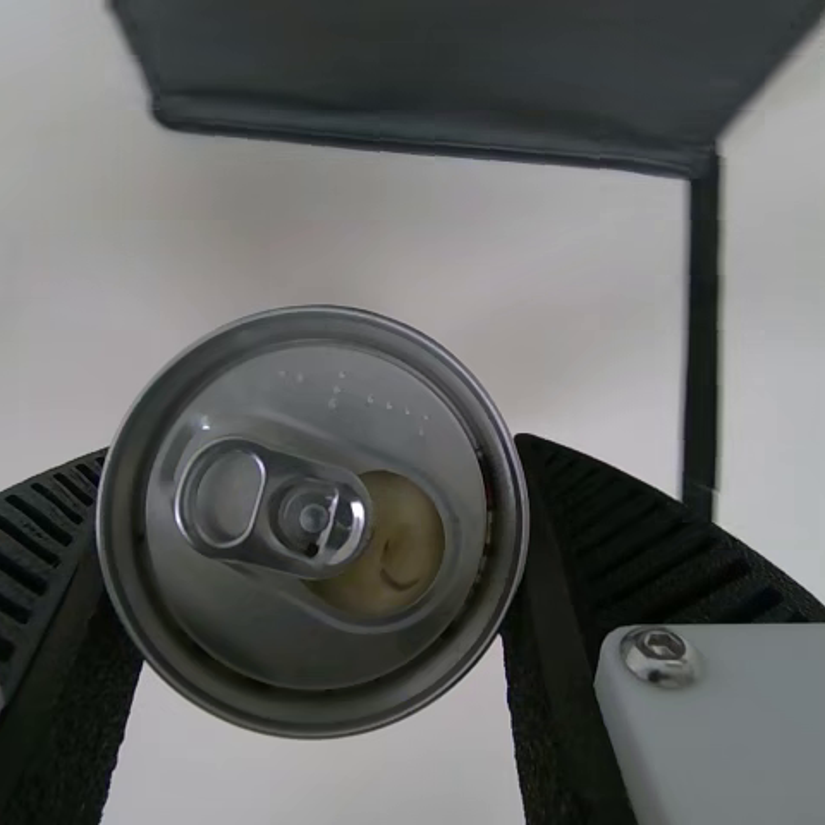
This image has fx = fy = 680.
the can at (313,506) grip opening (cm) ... 5.6
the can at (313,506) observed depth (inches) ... 3.3
